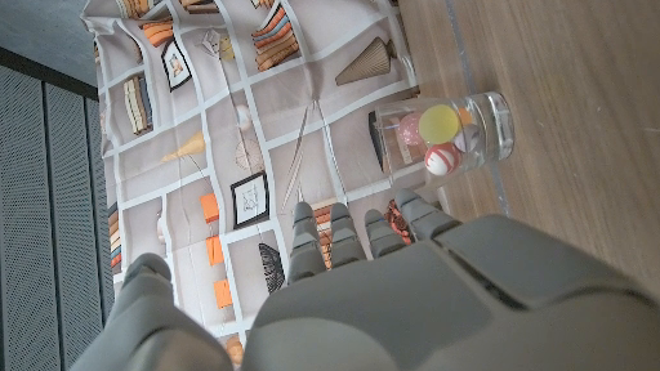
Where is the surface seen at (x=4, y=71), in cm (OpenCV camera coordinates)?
(-139.9, -45.1, 109.6)

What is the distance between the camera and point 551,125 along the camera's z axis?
21.3 cm

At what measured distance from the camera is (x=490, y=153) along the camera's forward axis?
10.95 inches

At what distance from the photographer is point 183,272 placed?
66.7 cm

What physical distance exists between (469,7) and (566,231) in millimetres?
206

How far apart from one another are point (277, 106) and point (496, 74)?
0.482 m

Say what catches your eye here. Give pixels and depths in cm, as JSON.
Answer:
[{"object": "cup", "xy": [447, 134], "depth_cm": 28.1}]

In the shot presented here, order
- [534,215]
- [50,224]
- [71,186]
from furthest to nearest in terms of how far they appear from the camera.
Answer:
1. [71,186]
2. [50,224]
3. [534,215]

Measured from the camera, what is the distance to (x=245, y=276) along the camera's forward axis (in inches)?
25.08

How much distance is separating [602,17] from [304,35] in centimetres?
61.6

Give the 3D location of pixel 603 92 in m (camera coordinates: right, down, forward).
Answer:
(0.139, -0.044, 0.164)

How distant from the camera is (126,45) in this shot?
808 millimetres

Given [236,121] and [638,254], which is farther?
[236,121]

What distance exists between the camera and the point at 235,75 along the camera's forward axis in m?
0.677

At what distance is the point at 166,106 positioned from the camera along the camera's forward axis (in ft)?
2.452

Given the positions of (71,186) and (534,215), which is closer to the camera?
(534,215)

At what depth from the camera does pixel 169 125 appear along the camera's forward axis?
735mm

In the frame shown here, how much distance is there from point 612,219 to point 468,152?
116mm
